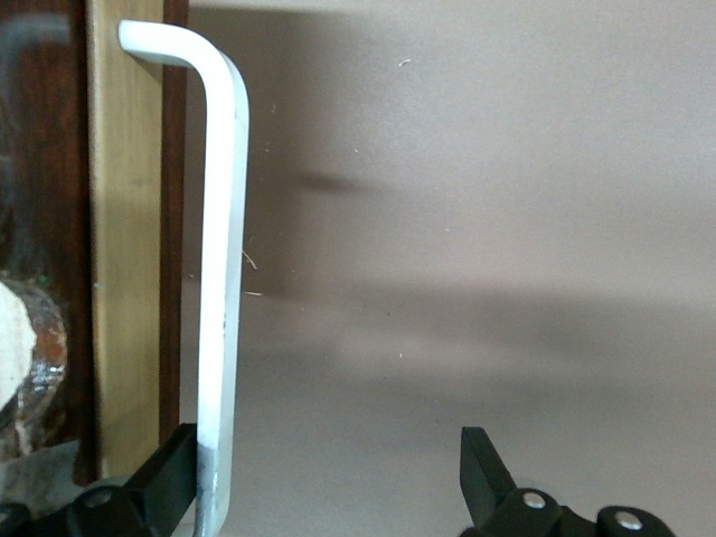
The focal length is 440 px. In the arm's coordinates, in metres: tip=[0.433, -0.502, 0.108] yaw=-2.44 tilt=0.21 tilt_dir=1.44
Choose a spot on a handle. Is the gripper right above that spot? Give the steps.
Handle: at (223, 290)
Where the gripper would land: (372, 330)
Gap right in the picture ≈ -0.023 m
Gap up in the picture ≈ 0.066 m
Picture right, in the arm's axes = (cos(yaw), sin(yaw)) = (cos(-2.44), sin(-2.44)) = (-0.764, -0.645)
Picture up, in the arm's axes = (-sin(yaw), cos(yaw)) = (0.645, -0.764)
Move = gap right · picture right + gap up · picture up = -0.023 · (-0.764, -0.645) + 0.066 · (0.645, -0.764) = (0.060, -0.036) m
New position = tip + move = (0.433, -0.502) + (0.060, -0.036) = (0.493, -0.538) m
Distance to move = √(0.060² + (-0.036)²) = 0.070 m
Lined up (within 0.02 m)? 0.070 ≥ 0.02, so no
